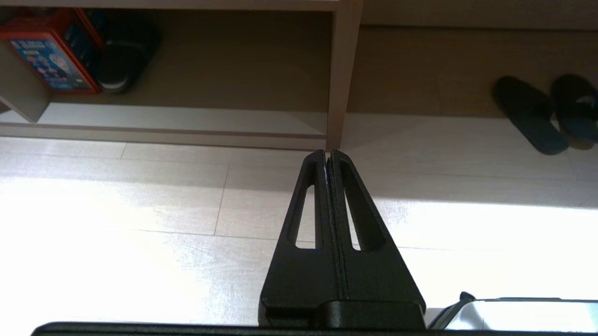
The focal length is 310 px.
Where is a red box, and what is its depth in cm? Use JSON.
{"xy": [44, 34], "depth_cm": 69.1}
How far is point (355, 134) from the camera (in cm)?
85.0
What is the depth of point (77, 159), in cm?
84.2
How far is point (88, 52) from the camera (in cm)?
79.2
